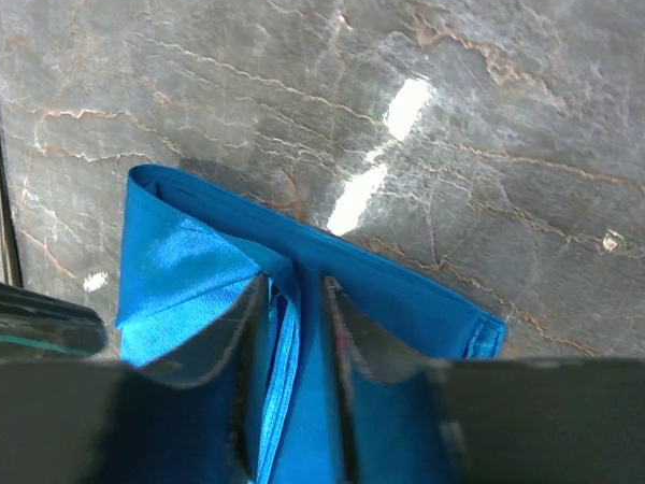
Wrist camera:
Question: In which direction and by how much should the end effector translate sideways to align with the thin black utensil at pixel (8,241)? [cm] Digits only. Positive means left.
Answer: 18.8

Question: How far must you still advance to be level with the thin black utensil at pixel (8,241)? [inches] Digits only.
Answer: 3.5

